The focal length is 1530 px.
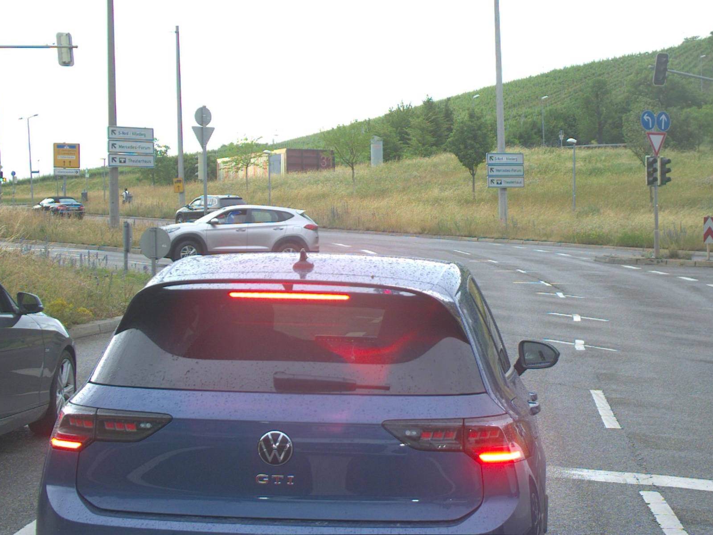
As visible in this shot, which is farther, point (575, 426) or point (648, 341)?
point (648, 341)

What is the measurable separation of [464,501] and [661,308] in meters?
23.1

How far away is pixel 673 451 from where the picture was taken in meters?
11.4

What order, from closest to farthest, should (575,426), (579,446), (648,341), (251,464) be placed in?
1. (251,464)
2. (579,446)
3. (575,426)
4. (648,341)

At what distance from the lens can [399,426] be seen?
4.72 meters

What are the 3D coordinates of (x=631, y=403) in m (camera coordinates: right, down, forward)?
(2.61, 1.28, 14.47)

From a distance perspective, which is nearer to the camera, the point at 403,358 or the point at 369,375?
the point at 403,358

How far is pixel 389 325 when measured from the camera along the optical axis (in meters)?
4.98

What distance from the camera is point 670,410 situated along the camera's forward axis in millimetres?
14091

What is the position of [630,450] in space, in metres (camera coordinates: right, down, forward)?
(2.05, 1.36, 11.41)

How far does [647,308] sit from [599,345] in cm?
721

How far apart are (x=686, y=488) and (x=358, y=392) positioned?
545 cm

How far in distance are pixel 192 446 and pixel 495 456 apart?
0.96 metres

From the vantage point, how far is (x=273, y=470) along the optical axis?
4750mm

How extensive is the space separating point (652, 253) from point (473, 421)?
42376 millimetres

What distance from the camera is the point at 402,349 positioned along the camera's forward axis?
16.1 ft

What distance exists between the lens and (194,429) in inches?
188

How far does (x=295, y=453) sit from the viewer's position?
15.4 feet

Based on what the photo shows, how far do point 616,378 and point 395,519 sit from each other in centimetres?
1222

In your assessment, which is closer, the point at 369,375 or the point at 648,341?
the point at 369,375

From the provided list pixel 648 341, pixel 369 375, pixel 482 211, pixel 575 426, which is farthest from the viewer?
pixel 482 211

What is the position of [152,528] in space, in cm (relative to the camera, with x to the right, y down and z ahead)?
(-64, 81, 479)

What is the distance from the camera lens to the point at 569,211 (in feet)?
250
